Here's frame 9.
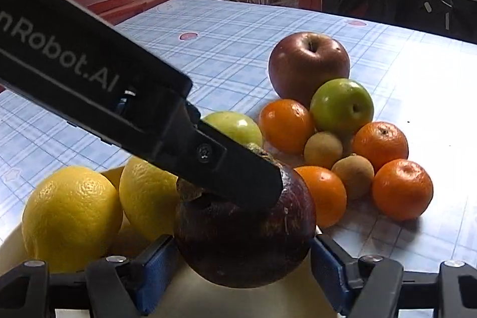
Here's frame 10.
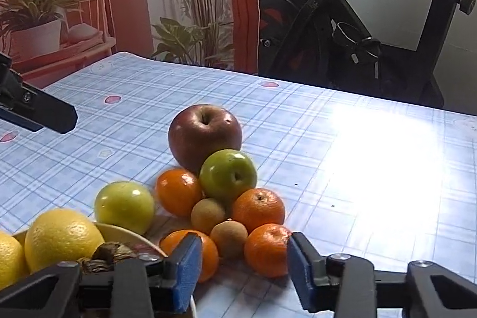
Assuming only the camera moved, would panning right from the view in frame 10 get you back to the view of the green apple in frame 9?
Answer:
No.
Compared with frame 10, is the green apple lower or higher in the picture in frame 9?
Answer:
Higher.
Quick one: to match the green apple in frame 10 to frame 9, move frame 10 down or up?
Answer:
Up.
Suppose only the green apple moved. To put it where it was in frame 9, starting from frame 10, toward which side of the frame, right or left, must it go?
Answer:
Right.
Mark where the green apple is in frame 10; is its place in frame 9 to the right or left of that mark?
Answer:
Right.
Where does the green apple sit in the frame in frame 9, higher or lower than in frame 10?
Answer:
Higher.
